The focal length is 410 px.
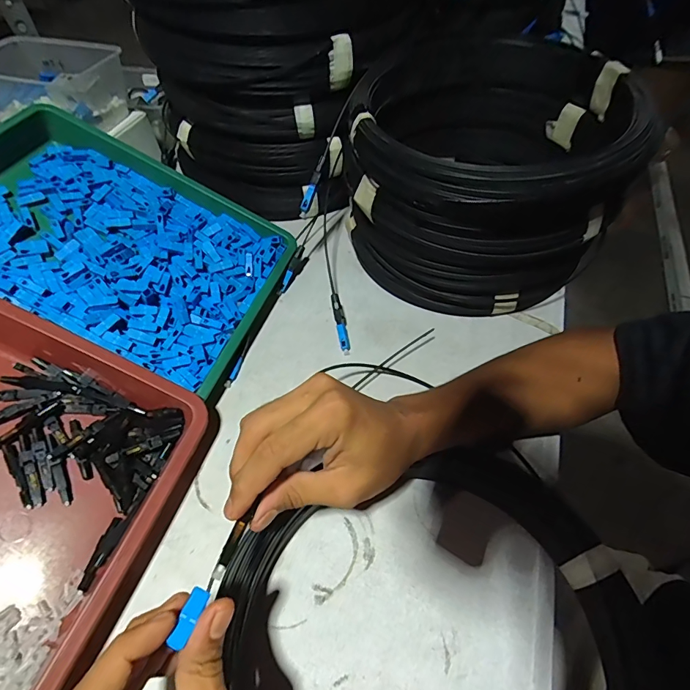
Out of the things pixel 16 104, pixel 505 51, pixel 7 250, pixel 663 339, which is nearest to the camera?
pixel 663 339

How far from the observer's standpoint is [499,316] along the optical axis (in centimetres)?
43.4

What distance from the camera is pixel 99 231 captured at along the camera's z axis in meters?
0.43

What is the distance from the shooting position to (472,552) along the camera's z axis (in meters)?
0.30

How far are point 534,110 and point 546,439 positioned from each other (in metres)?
0.37

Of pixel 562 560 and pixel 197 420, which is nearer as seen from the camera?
pixel 562 560

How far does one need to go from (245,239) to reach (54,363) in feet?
0.74

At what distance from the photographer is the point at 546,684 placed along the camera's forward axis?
259mm

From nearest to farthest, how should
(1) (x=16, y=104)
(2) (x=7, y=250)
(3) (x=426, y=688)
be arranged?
(3) (x=426, y=688), (2) (x=7, y=250), (1) (x=16, y=104)

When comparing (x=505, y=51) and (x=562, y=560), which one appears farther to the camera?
(x=505, y=51)

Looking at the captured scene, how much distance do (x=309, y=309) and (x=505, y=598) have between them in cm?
31.7

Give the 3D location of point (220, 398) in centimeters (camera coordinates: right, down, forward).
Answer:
(-12.0, 5.1, 39.8)

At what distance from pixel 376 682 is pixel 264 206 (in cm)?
49.8

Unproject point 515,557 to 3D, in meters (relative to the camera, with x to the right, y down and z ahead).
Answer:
(0.124, 0.155, 0.302)

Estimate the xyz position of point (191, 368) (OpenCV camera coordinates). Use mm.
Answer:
(-143, 22, 385)

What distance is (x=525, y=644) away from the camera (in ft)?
0.89

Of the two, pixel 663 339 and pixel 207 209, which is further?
pixel 207 209

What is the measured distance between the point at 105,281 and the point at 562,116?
50.4cm

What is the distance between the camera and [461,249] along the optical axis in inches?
13.87

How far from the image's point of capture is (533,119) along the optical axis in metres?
0.48

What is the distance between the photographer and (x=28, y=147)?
453 millimetres

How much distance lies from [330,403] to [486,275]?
0.23 metres

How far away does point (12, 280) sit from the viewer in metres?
0.38
